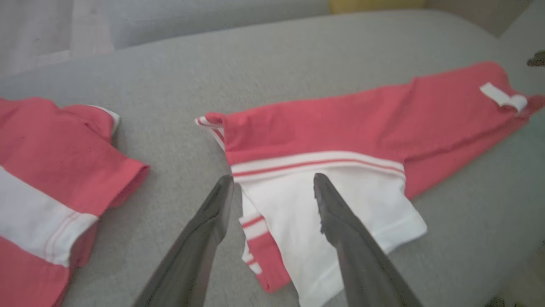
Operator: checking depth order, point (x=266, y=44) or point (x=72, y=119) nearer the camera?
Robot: Going with point (x=72, y=119).
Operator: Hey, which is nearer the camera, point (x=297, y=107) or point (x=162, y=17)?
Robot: Point (x=297, y=107) is in front.
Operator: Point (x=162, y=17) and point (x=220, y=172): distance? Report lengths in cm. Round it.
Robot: That's roughly 42 cm.
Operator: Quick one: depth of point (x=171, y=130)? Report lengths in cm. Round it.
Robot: Estimated at 21 cm.
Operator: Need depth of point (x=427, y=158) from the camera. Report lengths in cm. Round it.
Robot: About 22 cm from the camera.
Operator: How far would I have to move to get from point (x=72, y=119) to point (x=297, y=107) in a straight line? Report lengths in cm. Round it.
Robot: It comes to 20 cm.
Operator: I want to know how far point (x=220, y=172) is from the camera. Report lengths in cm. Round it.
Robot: Estimated at 19 cm.
